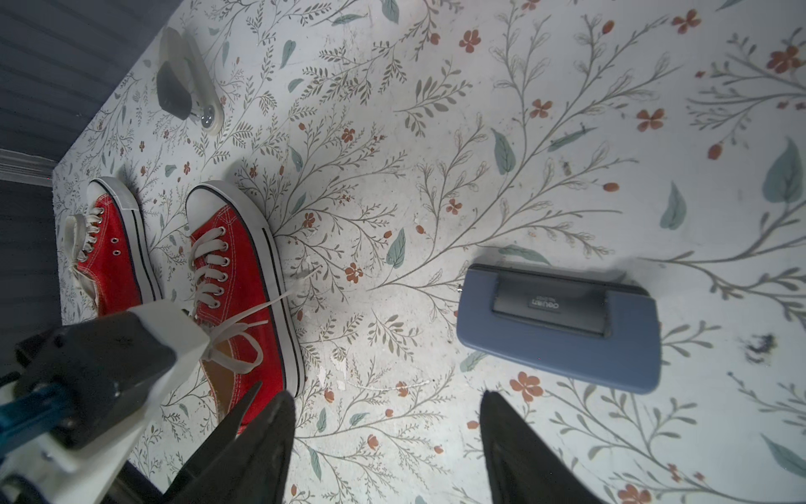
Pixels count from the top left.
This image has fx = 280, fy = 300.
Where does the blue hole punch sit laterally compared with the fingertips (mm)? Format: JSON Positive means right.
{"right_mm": 89}
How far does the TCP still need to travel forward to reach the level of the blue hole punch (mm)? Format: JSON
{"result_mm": 54}
